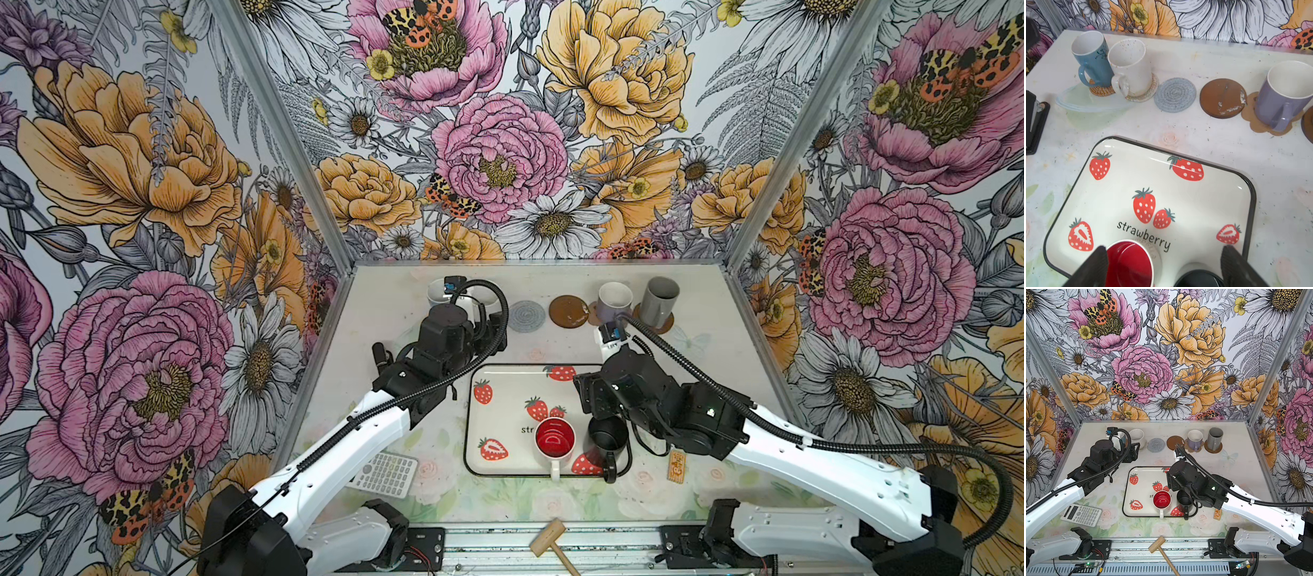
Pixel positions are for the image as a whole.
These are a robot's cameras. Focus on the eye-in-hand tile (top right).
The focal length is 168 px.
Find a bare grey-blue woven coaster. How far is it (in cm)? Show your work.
Pixel: (1174, 94)
Opposite edges: (1155, 104), (1194, 85)
Size in pixels = √((1194 − 1155)² + (104 − 85)²) = 43 px
Actual size ≈ 11.3 cm
Distance from the camera = focal length × actual size / size in pixels = 168 × 11.3 / 43 = 44.1 cm
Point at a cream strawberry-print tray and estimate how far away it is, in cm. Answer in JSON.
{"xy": [1201, 197], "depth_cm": 33.1}
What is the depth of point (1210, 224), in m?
0.310
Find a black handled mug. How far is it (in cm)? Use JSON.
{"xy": [1196, 284], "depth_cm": 27.4}
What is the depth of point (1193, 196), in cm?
33.4
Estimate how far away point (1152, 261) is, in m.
0.230
